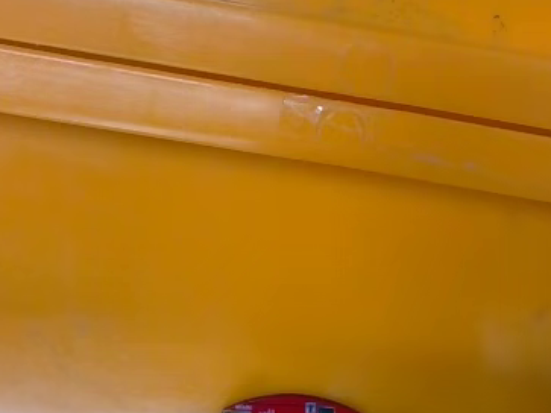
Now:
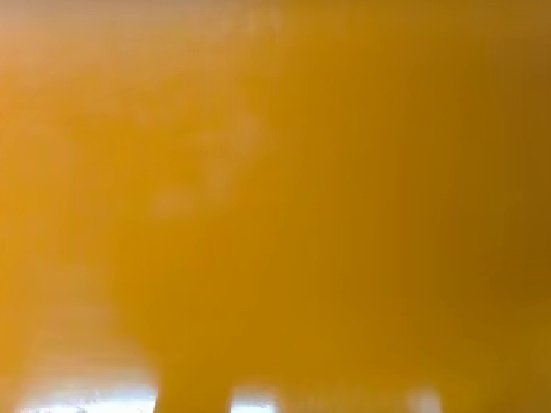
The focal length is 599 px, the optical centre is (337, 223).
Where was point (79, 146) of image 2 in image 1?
[135, 207]
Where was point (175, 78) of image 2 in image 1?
[178, 188]
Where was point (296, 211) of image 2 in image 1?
[216, 249]
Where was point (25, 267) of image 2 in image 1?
[98, 251]
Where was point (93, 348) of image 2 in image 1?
[117, 292]
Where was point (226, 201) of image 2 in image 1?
[189, 239]
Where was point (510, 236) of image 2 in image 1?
[304, 276]
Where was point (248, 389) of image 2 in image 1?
[181, 325]
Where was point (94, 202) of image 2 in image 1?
[135, 230]
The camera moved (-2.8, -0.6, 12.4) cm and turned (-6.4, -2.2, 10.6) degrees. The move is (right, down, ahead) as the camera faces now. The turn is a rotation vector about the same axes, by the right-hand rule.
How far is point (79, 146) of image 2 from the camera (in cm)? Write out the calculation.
Match in image 1: (135, 207)
Lens distortion: small
With the camera's turn undone = (135, 207) rotated by (6.4, 2.2, -10.6) degrees = (153, 176)
Shift in x = 153 − 79 = 74 px
Pixels from centre = 153 − 337 = -184 px
Depth = (focal length × move right − pixels from centre × move ahead) ÷ shift = (599 × (-2.8) − (-184) × 12.4) ÷ 74 = (-1677.2 − (-2281.6)) ÷ 74 = 604.4 ÷ 74 = 8.2 cm
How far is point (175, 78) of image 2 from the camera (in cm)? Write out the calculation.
Match in image 1: (178, 188)
Lens distortion: small
With the camera's turn undone = (178, 188) rotated by (6.4, 2.2, -10.6) degrees = (191, 149)
Shift in y = 149 − 78 = 71 px
Pixels from centre = 149 − 223 = -74 px
Depth = (focal length × move down − pixels from centre × move ahead) ÷ shift = (599 × (-0.6) − (-74) × 12.4) ÷ 71 = (-359.4 − (-917.6)) ÷ 71 = 558.2 ÷ 71 = 7.9 cm
